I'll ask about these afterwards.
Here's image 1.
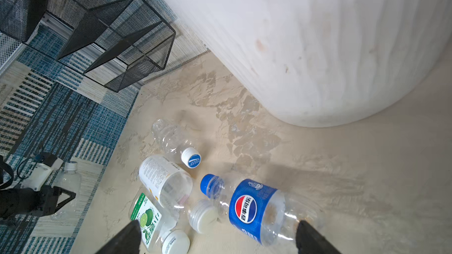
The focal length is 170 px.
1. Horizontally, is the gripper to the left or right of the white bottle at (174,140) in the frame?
right
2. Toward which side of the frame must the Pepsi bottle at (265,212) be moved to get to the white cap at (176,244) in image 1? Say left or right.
left
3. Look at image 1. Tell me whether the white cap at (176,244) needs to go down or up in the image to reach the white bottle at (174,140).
up
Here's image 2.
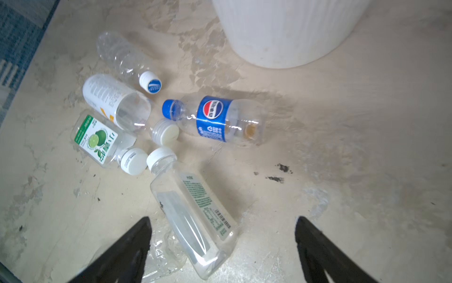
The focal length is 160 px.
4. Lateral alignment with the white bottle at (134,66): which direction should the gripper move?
left
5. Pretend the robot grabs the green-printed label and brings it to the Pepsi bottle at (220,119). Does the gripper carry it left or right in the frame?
right
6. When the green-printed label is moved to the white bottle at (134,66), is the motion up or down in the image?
up
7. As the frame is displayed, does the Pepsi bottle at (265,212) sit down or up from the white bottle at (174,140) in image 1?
down
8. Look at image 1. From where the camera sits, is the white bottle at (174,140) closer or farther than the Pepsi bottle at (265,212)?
farther
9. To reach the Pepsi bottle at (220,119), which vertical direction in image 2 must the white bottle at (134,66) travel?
down
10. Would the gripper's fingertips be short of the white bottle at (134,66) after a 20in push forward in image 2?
No.
